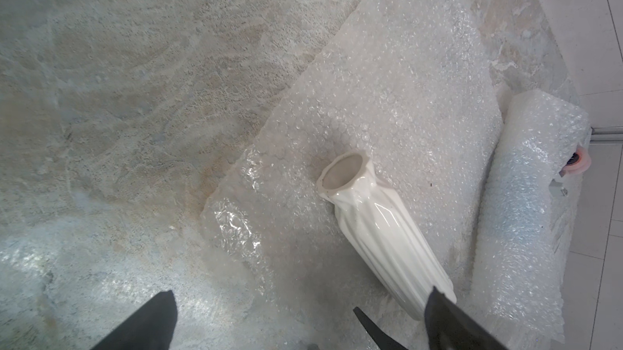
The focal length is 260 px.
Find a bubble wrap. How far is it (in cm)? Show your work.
Location: (518, 269)
Edge pixels: (515, 323), (544, 93)
Apparent size = √((544 - 515)² + (323 - 93)²) = 232 px
True size ≈ 30.2 cm
Distance from the camera = focal length · true size / apparent size = 260 · 30.2 / 232 = 33.8 cm
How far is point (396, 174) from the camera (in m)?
0.278
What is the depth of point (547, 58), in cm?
46.7
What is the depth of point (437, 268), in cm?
22.9
